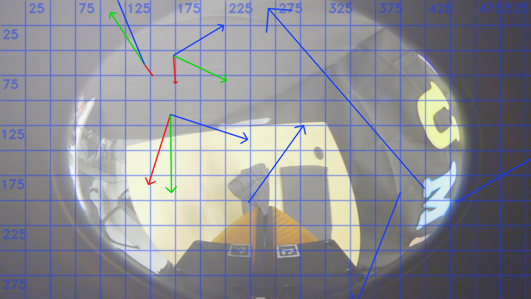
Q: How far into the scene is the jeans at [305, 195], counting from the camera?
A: Approx. 432 mm.
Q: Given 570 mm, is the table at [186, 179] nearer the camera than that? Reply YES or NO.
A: YES.
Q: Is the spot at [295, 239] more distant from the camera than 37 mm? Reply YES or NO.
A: YES.
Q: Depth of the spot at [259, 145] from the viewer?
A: Approx. 447 mm.
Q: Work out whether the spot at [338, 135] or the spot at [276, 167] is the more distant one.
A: The spot at [338, 135].
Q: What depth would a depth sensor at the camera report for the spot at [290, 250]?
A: Approx. 61 mm.
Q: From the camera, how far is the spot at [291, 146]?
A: Approx. 499 mm.
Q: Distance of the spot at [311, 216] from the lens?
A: Approx. 402 mm.
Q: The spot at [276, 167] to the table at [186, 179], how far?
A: Approx. 285 mm.
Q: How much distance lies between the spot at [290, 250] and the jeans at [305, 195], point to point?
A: Approx. 408 mm.
